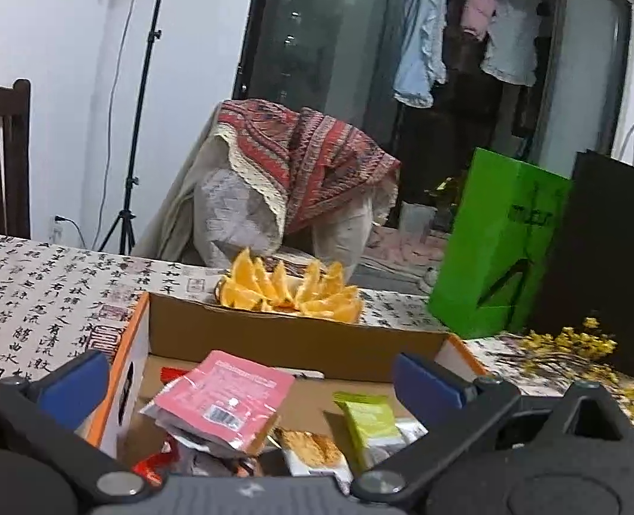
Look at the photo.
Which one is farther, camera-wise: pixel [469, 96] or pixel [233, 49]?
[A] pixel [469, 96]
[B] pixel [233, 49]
[A] pixel [469, 96]
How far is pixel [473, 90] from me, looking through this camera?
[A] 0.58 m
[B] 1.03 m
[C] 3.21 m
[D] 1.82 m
[C] 3.21 m
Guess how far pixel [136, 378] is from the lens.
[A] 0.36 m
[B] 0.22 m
[A] 0.36 m
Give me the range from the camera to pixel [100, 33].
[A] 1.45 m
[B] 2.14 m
[A] 1.45 m
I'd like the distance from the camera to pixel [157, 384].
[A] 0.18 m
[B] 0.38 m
[B] 0.38 m
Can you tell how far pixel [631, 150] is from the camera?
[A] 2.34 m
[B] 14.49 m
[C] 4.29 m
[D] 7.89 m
[A] 2.34 m
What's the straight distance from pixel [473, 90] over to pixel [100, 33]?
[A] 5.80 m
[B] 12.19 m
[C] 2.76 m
[C] 2.76 m
